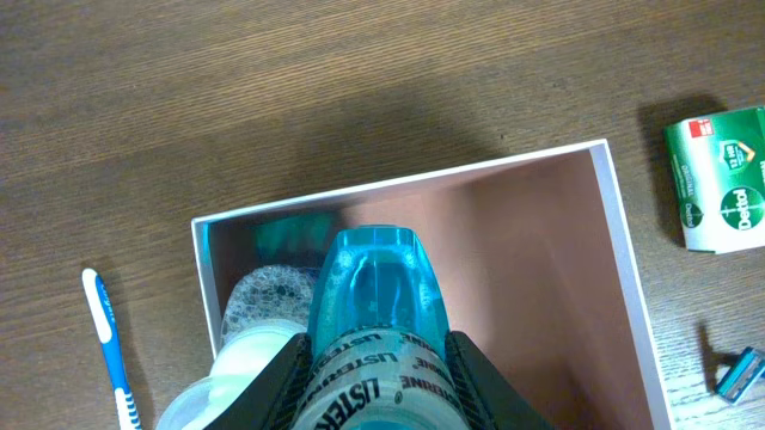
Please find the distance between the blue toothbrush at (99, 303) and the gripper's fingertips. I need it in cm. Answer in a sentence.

The blue toothbrush at (99, 303) sits 24.2 cm from the gripper's fingertips.

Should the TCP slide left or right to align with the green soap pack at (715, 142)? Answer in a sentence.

For alignment with the green soap pack at (715, 142), the direction of travel is right.

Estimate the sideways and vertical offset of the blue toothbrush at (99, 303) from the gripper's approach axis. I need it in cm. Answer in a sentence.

The in-plane displacement from the gripper axis to the blue toothbrush at (99, 303) amounts to 18.5 cm to the left and 9.0 cm down.

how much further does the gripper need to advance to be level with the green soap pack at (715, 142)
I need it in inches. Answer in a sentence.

Along where the gripper points, the separation between its tips and the green soap pack at (715, 142) is 6.6 in.

